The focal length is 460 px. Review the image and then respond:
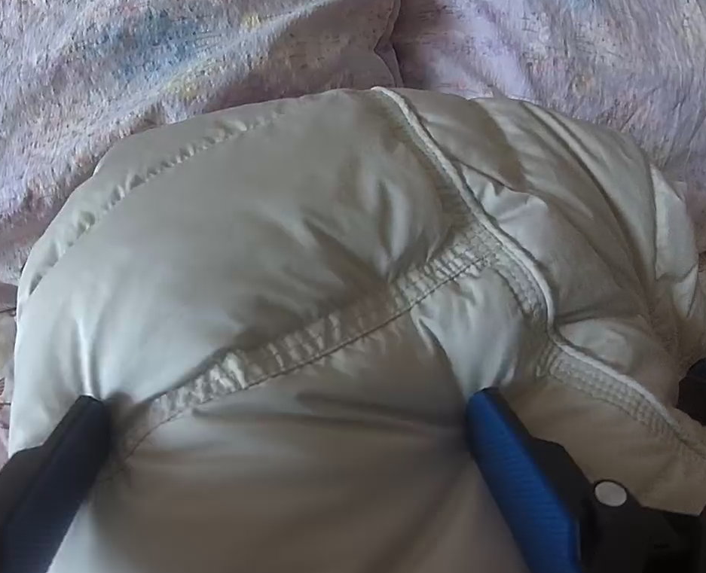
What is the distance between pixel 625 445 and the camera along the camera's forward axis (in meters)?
0.10

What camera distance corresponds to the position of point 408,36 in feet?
0.92

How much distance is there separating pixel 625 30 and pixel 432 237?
0.28 metres

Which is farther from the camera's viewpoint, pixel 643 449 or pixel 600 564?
pixel 643 449

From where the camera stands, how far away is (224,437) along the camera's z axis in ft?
0.31

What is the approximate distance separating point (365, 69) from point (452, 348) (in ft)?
0.65

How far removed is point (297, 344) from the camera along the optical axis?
10.3 centimetres

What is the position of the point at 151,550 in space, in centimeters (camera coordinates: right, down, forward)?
(-4.2, 5.8, 8.2)

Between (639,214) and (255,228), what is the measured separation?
0.13 m

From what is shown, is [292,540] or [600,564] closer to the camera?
[600,564]

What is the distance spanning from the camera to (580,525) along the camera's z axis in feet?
0.22

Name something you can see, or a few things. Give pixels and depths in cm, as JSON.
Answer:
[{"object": "padded jacket", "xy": [293, 256], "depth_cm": 10.8}]

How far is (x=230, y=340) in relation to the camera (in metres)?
0.10

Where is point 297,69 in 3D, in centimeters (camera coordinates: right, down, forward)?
(-2.6, -11.4, 22.5)

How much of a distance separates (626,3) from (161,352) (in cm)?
37.1

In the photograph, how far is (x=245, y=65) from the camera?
211mm

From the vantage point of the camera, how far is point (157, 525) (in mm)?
86
